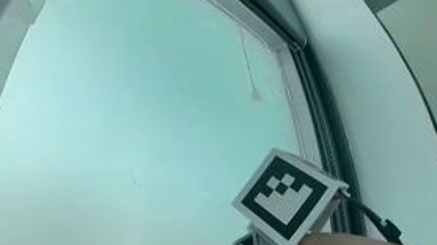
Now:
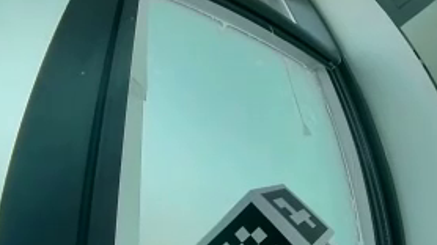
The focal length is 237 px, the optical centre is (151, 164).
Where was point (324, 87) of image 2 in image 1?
[285, 68]
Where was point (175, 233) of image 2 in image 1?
[32, 212]
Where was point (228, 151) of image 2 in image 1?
[144, 109]
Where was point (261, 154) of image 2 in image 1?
[194, 122]
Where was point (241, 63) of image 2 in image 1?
[185, 17]
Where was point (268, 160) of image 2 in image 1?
[202, 131]
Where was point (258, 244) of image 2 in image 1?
moved
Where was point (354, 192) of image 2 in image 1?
hidden
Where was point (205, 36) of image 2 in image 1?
out of view
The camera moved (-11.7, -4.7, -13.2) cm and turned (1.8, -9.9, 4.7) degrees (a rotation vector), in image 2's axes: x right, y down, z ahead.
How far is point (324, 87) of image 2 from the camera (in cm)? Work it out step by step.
Match in image 1: (285, 68)
Lens distortion: too large to triangulate
Depth ≈ 77.4 cm
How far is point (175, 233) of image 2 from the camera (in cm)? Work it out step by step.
Match in image 1: (32, 212)
Lens distortion: too large to triangulate
Depth ≈ 38.0 cm
